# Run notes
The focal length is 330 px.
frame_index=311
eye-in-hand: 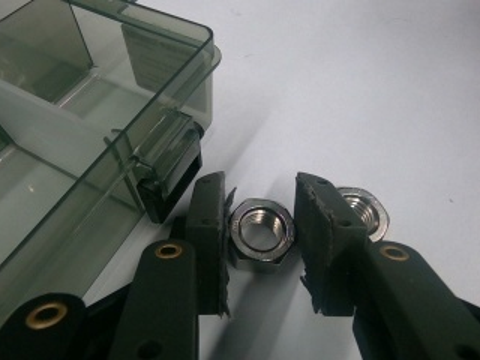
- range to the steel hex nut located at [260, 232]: 4.0 inches
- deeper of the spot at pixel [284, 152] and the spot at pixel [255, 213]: the spot at pixel [284, 152]
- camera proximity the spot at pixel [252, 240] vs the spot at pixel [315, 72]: the spot at pixel [252, 240]
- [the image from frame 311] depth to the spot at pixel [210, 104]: 4.8 inches
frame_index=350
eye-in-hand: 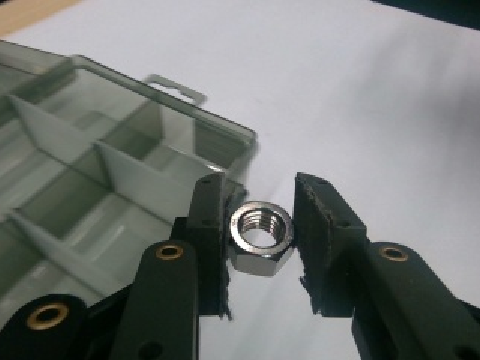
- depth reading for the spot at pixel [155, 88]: 7.4 inches
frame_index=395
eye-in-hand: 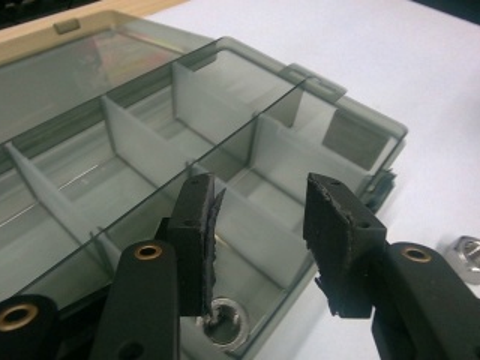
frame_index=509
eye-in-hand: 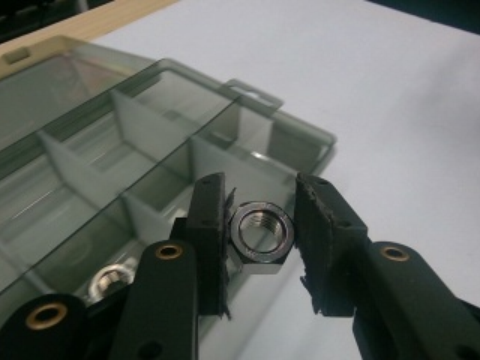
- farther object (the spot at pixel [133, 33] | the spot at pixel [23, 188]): the spot at pixel [133, 33]
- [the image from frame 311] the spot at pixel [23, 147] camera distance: 4.8 inches
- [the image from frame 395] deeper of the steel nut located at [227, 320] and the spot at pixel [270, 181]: the spot at pixel [270, 181]
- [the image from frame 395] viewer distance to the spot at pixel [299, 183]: 7.0 inches
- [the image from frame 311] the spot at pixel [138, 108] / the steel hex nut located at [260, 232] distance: 3.1 inches
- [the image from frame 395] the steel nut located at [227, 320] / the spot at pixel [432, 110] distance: 9.3 inches
